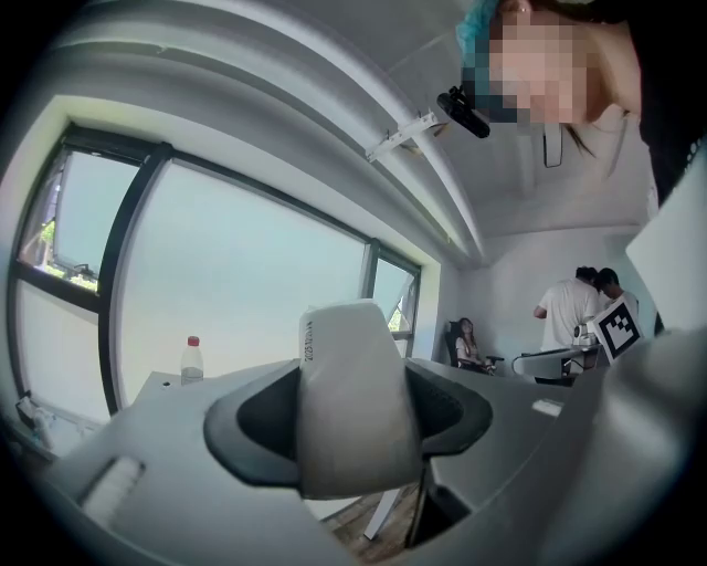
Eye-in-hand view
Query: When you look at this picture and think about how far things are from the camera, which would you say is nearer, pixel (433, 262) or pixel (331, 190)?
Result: Pixel (331, 190) is closer.
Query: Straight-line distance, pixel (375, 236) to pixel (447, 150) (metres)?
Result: Around 1.70 meters.
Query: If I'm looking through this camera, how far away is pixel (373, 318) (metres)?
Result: The depth is 0.11 meters.
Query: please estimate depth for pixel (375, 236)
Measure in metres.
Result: 1.45 meters from the camera.
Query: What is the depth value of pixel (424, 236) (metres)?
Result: 1.64 meters.
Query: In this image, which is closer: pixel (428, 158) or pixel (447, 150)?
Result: The nearer one is pixel (428, 158).
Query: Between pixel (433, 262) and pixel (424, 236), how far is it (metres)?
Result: Roughly 0.39 meters.
